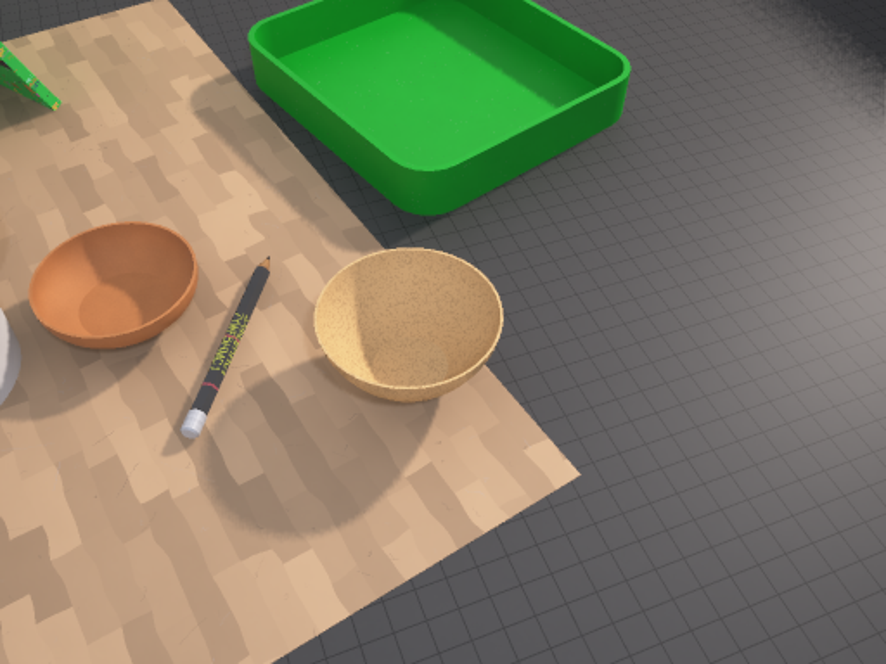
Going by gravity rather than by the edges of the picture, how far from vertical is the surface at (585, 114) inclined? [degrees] 0°.
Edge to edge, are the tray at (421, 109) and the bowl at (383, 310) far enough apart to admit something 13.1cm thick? Nope.
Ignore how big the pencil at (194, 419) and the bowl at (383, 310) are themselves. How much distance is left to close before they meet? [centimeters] 5.3cm.
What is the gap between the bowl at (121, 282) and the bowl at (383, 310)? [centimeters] 7.1cm.
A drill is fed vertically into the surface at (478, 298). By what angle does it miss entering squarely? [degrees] 67°.
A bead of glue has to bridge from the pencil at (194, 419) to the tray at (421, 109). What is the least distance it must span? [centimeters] 8.3cm.
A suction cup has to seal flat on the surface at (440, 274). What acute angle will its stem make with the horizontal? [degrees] 23°.
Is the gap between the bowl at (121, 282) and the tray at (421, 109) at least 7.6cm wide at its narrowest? Yep.
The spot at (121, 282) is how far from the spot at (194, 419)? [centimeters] 10.6cm.
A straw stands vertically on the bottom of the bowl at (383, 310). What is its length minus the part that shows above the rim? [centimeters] 3.9cm.
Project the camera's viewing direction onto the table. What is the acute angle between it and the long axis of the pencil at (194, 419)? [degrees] 9°.
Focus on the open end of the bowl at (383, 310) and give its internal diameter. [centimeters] 8.4cm.
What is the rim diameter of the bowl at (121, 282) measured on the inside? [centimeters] 7.8cm.
